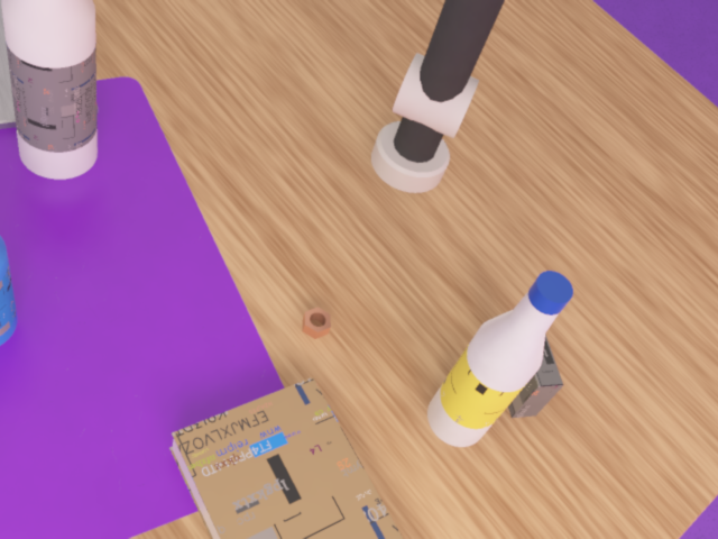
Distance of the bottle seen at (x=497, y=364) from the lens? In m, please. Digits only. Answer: 0.684
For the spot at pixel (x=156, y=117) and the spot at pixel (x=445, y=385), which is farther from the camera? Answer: spot at pixel (x=156, y=117)
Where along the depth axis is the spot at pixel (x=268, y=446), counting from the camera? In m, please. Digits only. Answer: 0.719
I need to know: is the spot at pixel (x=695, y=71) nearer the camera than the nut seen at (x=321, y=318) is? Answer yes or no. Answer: No.
